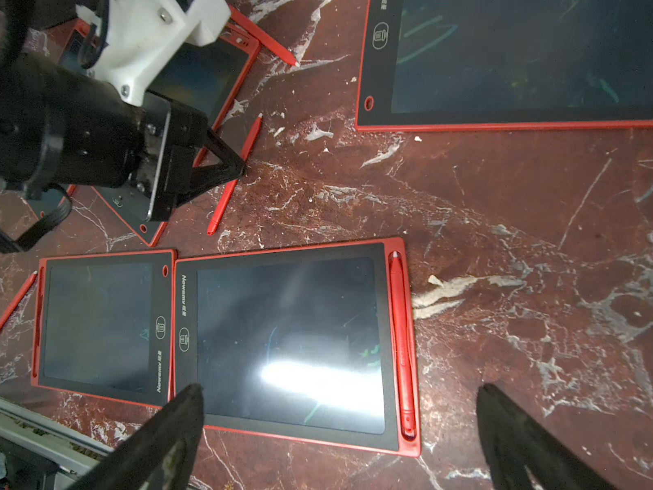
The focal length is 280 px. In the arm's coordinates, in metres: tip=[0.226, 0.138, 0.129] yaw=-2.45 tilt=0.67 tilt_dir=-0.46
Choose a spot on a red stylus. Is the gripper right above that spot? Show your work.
Red stylus: at (258, 121)
Going straight down, the gripper lands at: (387, 337)
Error right in the image ~ -0.115 m
Error up in the image ~ 0.177 m
Image right, in the arm's axes = (cos(yaw), sin(yaw)) = (cos(-2.45), sin(-2.45)) = (-0.770, -0.638)
Image up, in the arm's axes = (-sin(yaw), cos(yaw)) = (0.638, -0.770)
Move = error right * image right + error up * image up = -0.115 * (-0.770, -0.638) + 0.177 * (0.638, -0.770) = (0.201, -0.063) m
Target = tip + move = (0.226, 0.138) + (0.201, -0.063) = (0.427, 0.075) m
Distance to move = sqrt(0.201**2 + (-0.063)**2) = 0.211 m
Lined up (within 0.02 m)? 0.211 >= 0.02, so no
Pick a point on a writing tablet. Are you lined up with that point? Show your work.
Writing tablet: at (103, 335)
Going straight down, the gripper lands at: (387, 337)
Error right in the image ~ -0.307 m
Error up in the image ~ -0.017 m
Image right, in the arm's axes = (cos(yaw), sin(yaw)) = (cos(-2.45), sin(-2.45)) = (-0.770, -0.638)
Image up, in the arm's axes = (-sin(yaw), cos(yaw)) = (0.638, -0.770)
Move = error right * image right + error up * image up = -0.307 * (-0.770, -0.638) + (-0.017) * (0.638, -0.770) = (0.226, 0.209) m
Target = tip + move = (0.226, 0.138) + (0.226, 0.209) = (0.452, 0.347) m
Distance to move = sqrt(0.226**2 + 0.209**2) = 0.308 m
Lined up (within 0.02 m)? 0.308 >= 0.02, so no
